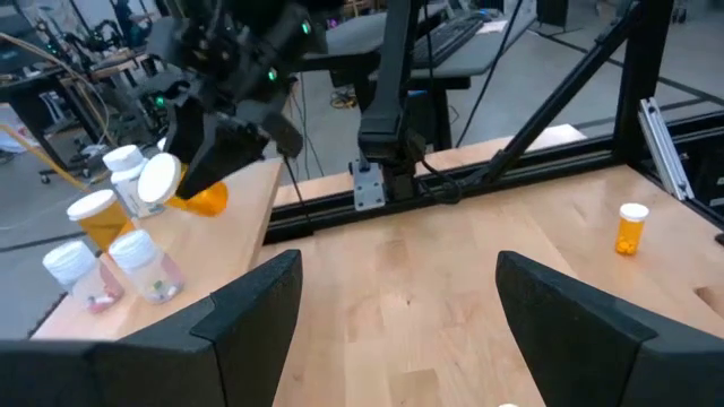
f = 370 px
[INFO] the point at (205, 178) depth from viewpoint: 0.316 m
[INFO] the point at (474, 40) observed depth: 1.194 m
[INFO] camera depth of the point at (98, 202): 0.372 m
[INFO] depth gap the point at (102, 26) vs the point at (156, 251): 3.563 m
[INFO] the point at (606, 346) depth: 0.064 m
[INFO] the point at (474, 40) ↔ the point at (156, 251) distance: 1.188 m
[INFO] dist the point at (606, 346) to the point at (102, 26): 5.146 m
